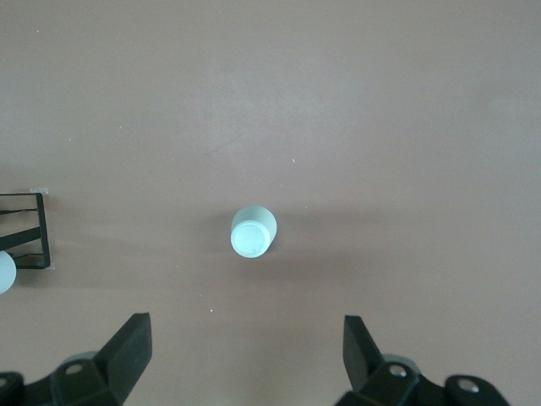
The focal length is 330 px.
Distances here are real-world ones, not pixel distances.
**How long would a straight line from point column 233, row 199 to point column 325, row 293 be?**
Somewhere around 8.9 in.

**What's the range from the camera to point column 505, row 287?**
Depth: 22.0 in.

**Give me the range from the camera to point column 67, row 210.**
21.8 in, roughly.

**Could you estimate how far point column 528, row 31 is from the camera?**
Roughly 19.6 in.

